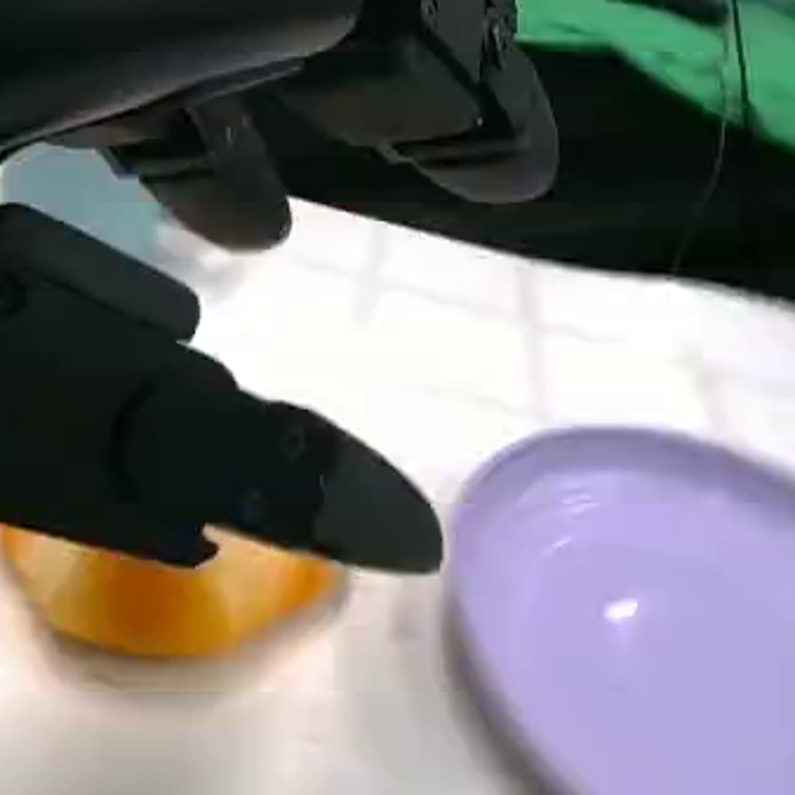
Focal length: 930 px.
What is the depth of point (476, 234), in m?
0.70
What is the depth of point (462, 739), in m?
0.25
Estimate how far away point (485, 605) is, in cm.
27.8
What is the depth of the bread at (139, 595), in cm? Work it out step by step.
Actual size: about 8.7 cm
Opposite edges: (17, 590), (325, 603)
Size in the image = sqrt((325 - 17)^2 + (603 - 590)^2) = 308 px
Depth = focal length * actual size / size in the image = 930 * 8.7 / 308 = 26.3 cm
